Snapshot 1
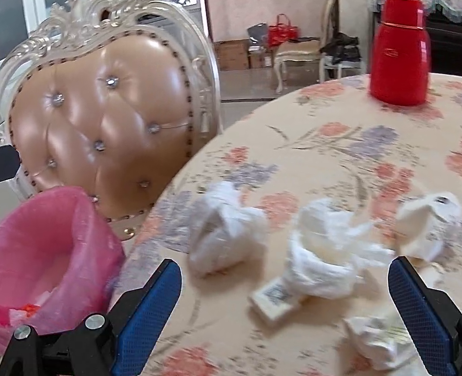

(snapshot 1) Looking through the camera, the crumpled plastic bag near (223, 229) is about 24 cm away.
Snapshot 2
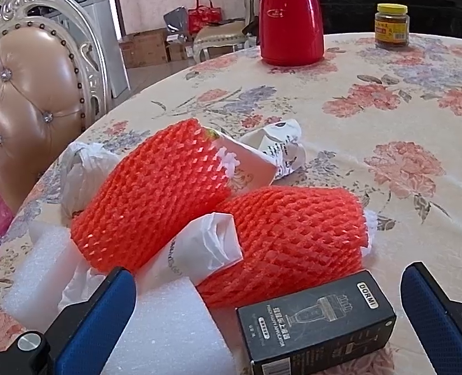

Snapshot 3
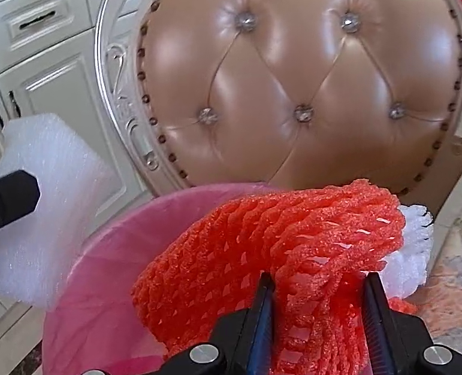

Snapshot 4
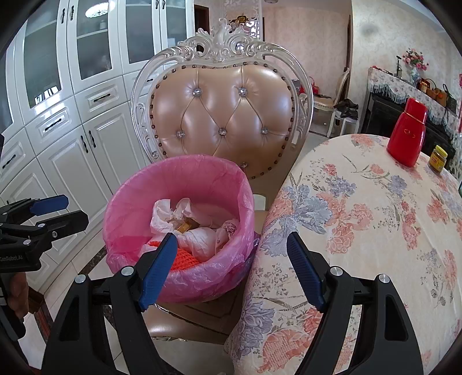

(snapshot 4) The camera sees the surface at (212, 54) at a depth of 40 cm.
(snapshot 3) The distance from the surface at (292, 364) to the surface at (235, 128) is 39 cm.
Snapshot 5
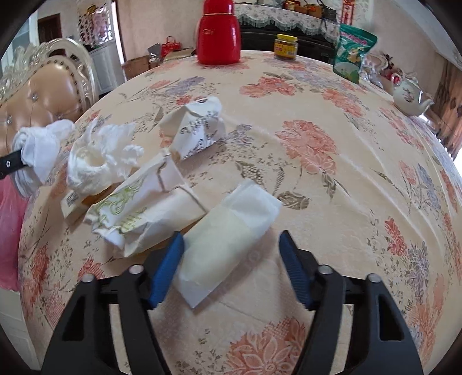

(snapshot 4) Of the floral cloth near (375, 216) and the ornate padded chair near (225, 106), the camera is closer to the floral cloth.
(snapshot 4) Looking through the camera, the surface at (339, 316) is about 4 cm away.
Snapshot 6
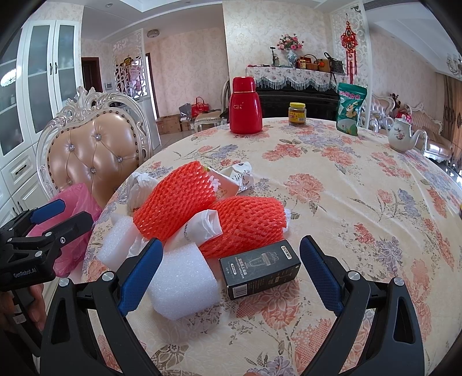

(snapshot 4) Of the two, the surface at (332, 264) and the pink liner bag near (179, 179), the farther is the pink liner bag near (179, 179).
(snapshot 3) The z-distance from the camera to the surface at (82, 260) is 27 cm.
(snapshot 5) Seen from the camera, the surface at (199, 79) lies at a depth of 35 cm.
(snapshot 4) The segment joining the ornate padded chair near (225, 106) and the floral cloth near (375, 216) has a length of 44 cm.
